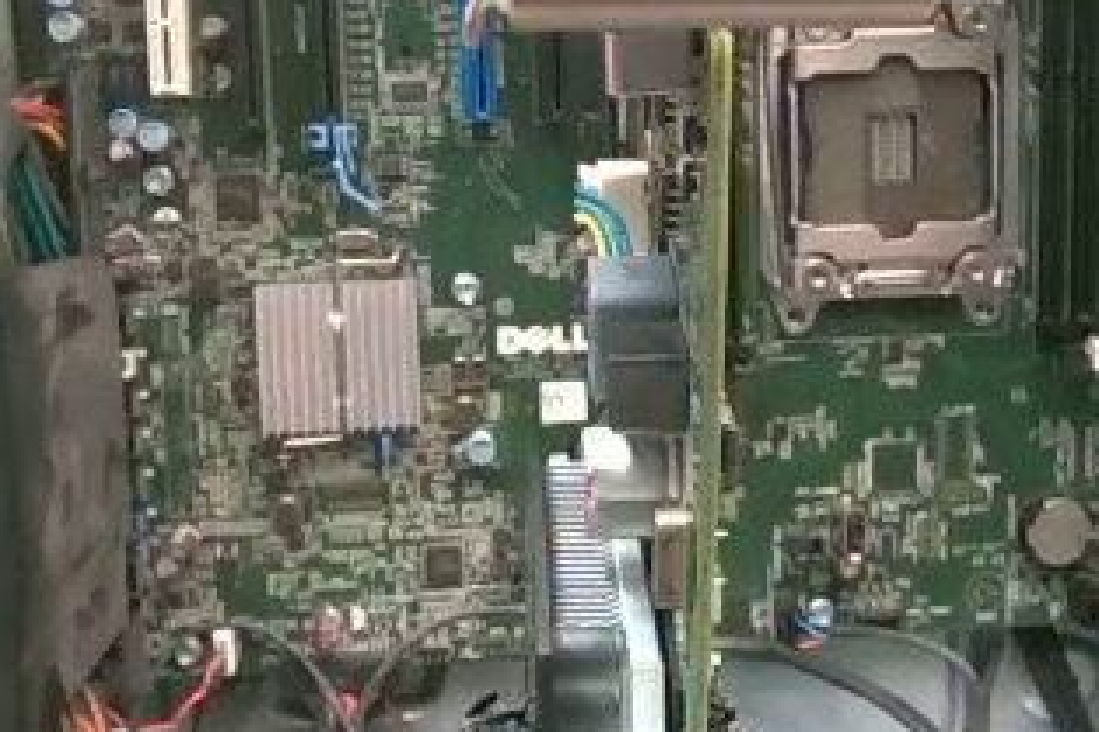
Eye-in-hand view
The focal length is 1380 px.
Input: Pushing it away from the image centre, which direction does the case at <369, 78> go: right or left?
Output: left
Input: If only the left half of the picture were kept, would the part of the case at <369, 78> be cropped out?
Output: no
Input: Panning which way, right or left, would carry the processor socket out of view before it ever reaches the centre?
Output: left
